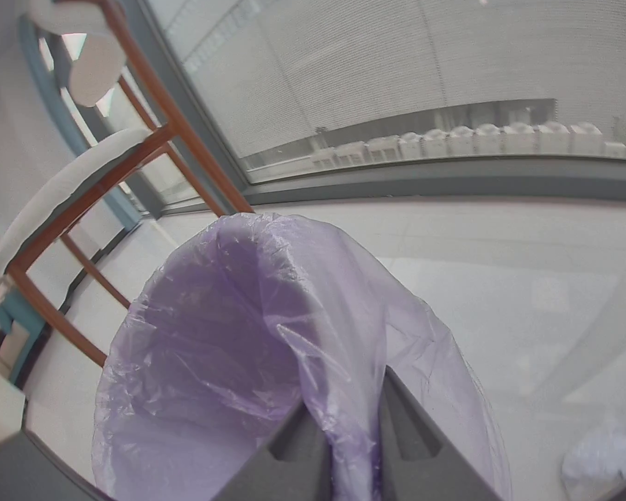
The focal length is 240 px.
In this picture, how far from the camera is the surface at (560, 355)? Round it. 18 centimetres.
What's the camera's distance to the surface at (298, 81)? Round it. 57 centimetres.
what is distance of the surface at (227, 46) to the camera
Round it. 59 centimetres.
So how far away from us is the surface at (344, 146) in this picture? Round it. 65 centimetres.
